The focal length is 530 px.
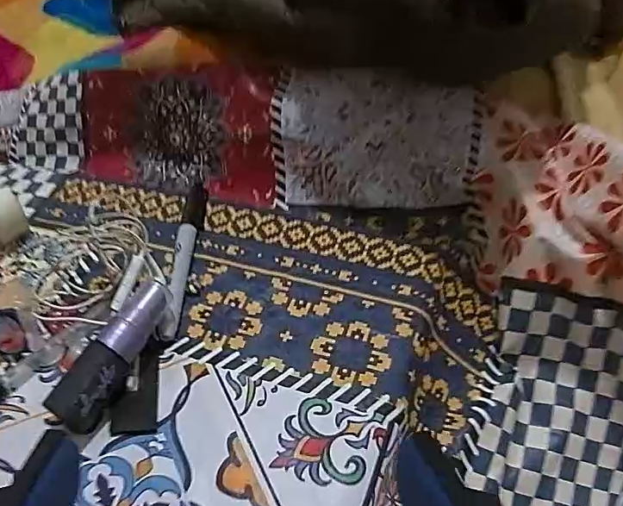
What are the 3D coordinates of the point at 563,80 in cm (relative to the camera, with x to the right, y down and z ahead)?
(21.4, -14.6, 39.5)

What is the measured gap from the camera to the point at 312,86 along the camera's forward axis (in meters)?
0.403

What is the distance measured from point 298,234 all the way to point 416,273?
0.078 meters

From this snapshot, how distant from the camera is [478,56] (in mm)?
330

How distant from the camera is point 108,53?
453mm

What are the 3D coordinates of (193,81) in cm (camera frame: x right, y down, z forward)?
(-9.8, -15.0, 43.5)

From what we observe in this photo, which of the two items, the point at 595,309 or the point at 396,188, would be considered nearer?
the point at 595,309

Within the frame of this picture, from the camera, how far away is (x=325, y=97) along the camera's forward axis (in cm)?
39.7

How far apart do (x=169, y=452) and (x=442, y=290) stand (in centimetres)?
18.5

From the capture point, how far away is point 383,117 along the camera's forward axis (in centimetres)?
38.9

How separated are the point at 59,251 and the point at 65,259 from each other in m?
0.010

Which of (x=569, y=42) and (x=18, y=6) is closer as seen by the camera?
(x=569, y=42)

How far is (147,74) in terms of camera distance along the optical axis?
433mm

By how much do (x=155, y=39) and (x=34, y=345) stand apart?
0.996 ft

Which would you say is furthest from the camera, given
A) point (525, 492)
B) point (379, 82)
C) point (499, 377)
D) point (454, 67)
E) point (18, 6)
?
point (18, 6)

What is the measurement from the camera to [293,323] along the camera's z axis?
0.287m

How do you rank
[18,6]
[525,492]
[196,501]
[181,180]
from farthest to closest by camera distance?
[18,6], [181,180], [525,492], [196,501]

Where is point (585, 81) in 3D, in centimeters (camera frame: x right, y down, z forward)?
(24.0, -15.1, 40.0)

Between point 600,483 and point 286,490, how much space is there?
0.212m

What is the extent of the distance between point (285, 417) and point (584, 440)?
19.9cm

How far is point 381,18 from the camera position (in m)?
0.342

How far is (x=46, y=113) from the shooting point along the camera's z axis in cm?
48.5
